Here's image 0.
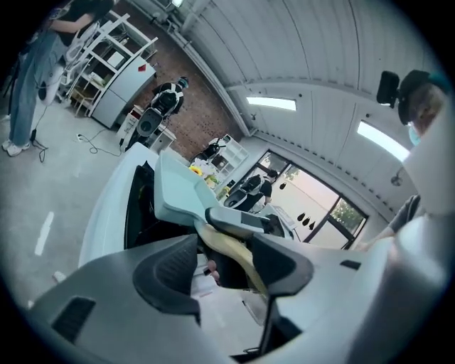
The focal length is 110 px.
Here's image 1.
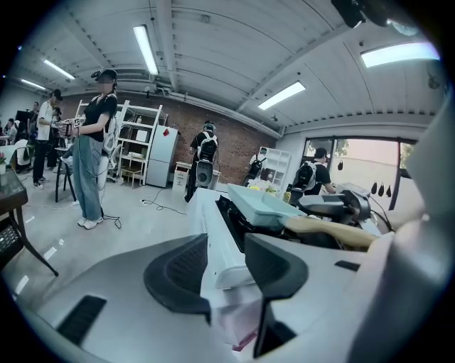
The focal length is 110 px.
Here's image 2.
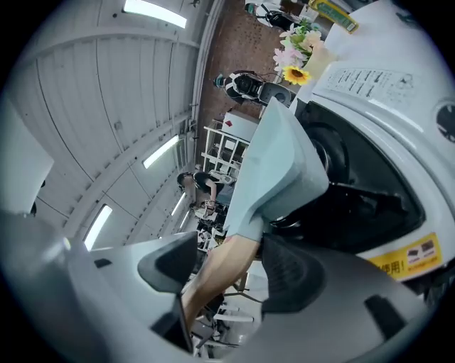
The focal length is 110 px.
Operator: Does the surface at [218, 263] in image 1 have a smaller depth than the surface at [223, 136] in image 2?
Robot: Yes.
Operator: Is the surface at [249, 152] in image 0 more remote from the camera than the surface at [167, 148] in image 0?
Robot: Yes.
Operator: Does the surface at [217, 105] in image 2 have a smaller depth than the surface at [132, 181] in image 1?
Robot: No.
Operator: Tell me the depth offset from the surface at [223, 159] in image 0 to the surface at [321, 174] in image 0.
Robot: -1.24 m.
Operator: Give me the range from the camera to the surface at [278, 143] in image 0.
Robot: 3.21 m.
